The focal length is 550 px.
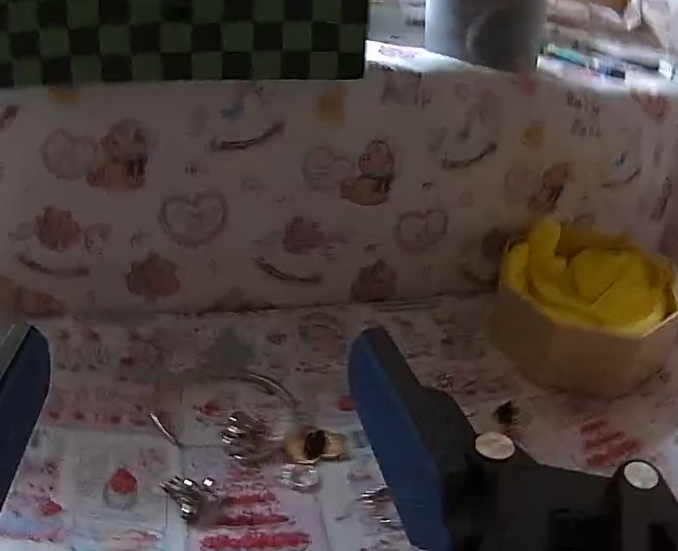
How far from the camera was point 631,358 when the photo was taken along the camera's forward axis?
0.846 feet

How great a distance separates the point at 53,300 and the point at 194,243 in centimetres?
8.7

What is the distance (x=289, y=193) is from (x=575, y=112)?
0.605ft

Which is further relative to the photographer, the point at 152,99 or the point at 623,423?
the point at 623,423

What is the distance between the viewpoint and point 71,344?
25.8cm

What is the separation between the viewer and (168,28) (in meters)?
0.200

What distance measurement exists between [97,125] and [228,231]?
89mm

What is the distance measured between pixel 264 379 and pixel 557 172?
0.221m

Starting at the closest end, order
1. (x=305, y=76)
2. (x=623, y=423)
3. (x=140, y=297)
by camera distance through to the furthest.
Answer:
(x=305, y=76) → (x=623, y=423) → (x=140, y=297)

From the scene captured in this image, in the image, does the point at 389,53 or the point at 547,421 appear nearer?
the point at 547,421

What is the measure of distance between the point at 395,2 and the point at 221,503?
1.072 ft

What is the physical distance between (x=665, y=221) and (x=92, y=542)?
442 millimetres

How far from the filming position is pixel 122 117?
234mm

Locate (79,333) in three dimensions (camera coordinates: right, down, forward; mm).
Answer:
(-135, 34, 268)

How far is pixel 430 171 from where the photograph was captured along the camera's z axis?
11.93 inches

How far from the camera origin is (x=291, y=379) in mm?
271

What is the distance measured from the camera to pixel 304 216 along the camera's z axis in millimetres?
293

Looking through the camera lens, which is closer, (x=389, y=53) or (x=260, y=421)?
(x=260, y=421)

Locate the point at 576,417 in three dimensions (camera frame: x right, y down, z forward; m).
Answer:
(0.127, 0.076, 0.262)

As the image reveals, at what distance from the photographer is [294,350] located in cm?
29.0

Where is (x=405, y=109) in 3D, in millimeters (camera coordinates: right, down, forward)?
(37, -85, 278)

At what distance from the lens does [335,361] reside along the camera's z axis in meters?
0.288

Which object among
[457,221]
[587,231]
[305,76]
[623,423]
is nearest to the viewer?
[305,76]
